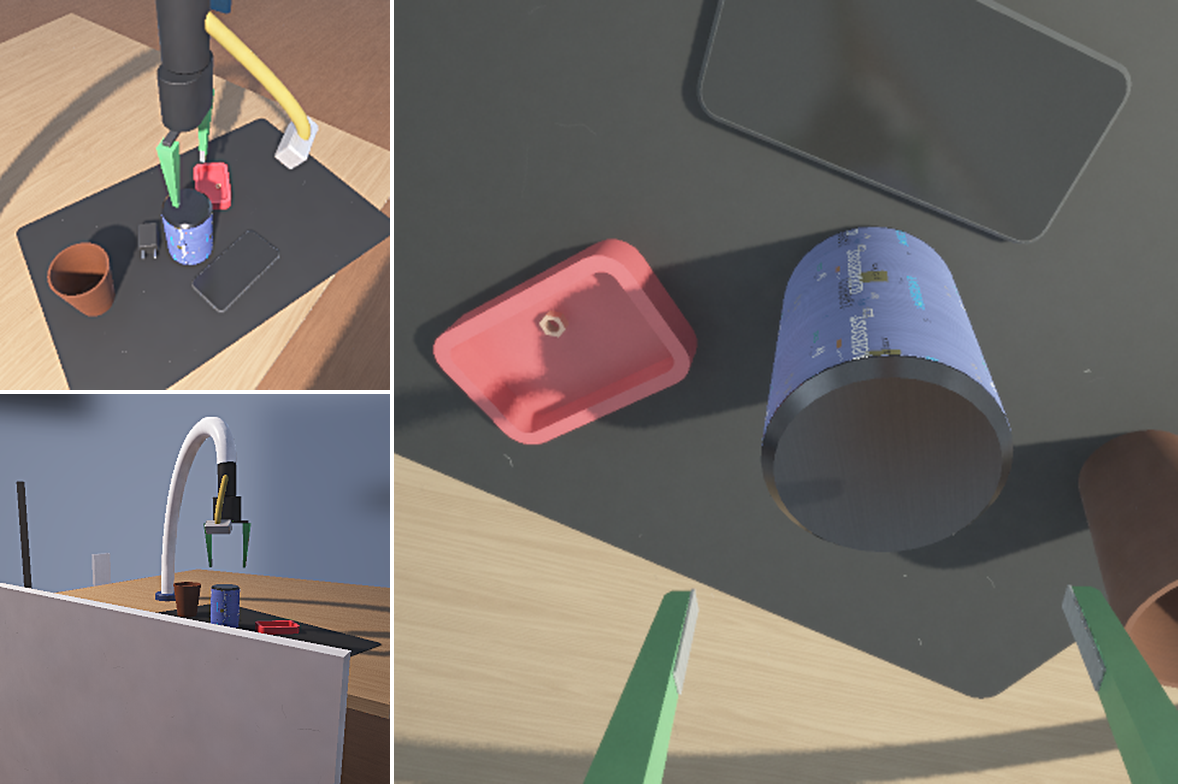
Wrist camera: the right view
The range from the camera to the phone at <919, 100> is 22.0cm.
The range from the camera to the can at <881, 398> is 16.8cm.
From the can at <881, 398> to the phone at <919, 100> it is 11.8cm.
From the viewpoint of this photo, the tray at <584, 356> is 29.4cm away.
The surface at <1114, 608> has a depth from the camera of 25.4cm.
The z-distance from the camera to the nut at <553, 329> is 28.4cm.
